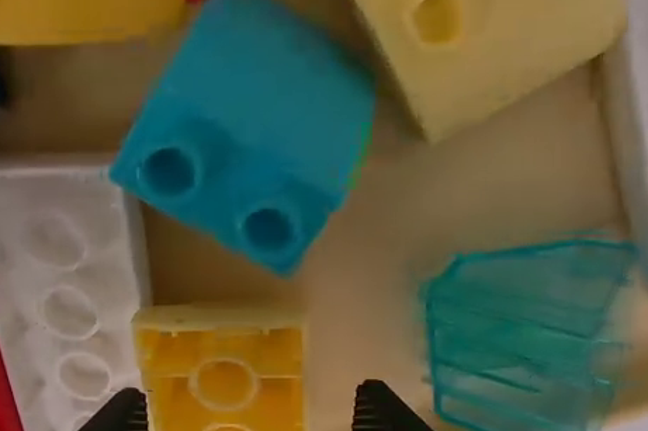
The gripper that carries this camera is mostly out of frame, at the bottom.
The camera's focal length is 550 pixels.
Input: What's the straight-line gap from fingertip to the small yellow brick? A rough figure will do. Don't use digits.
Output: two centimetres
